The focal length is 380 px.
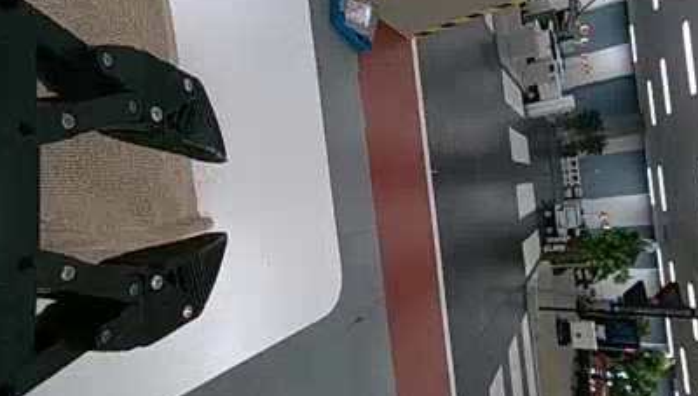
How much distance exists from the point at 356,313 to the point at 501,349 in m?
3.126

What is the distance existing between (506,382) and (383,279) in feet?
10.221

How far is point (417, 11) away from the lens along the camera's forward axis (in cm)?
235.3

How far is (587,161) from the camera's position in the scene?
1316.8 cm

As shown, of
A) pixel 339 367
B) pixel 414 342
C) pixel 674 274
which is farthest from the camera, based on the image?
pixel 674 274

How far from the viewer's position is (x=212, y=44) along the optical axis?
12.36 inches

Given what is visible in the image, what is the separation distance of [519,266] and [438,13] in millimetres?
4415

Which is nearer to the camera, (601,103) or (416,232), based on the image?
(416,232)

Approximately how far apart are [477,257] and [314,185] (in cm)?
370.0

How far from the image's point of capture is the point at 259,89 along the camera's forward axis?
35.1 centimetres

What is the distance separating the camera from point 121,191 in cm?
25.1

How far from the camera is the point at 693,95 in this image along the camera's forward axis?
6381 millimetres

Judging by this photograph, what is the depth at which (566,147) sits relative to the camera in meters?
12.981

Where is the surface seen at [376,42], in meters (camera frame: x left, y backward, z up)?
(-0.169, -2.349, 0.969)

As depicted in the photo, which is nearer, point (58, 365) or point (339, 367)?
point (58, 365)

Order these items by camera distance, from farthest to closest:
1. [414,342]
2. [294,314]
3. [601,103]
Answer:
[601,103] → [414,342] → [294,314]

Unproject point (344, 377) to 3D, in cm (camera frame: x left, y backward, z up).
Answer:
(2.0, -176.7, -83.9)

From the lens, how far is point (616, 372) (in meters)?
10.063

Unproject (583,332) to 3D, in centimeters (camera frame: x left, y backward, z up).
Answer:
(-455.4, -722.0, -261.0)

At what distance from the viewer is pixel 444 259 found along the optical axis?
301.3cm

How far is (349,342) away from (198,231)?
1.691 meters

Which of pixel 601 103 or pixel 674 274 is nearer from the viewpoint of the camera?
pixel 674 274

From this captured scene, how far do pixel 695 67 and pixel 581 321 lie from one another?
4.916m
